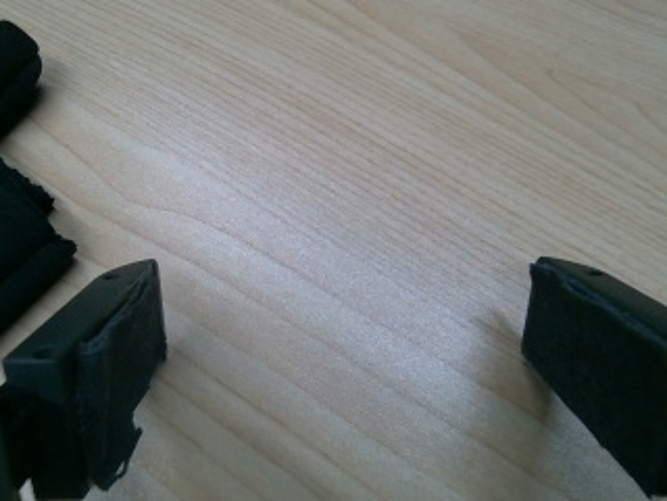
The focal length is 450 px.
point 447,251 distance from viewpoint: 0.118m
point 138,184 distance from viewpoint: 0.122m
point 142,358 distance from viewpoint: 0.074m
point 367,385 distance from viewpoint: 0.101m
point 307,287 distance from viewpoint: 0.111m
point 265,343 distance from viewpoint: 0.103m
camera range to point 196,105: 0.137m
